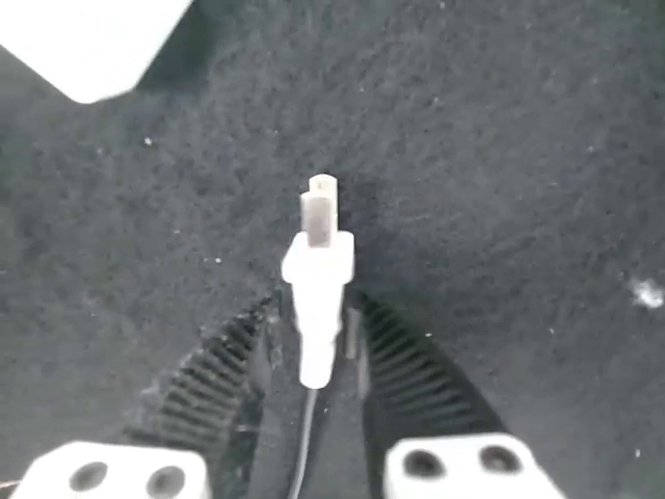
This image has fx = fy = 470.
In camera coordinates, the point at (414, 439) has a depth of 3.2 inches.
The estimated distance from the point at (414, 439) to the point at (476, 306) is 2.1 inches.
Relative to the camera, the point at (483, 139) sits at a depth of 4.2 inches.
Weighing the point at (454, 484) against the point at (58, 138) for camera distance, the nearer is the point at (454, 484).
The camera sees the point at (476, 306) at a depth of 4.9 inches.
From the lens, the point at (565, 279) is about 4.8 inches away.
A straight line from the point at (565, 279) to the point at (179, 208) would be 3.9 inches long.
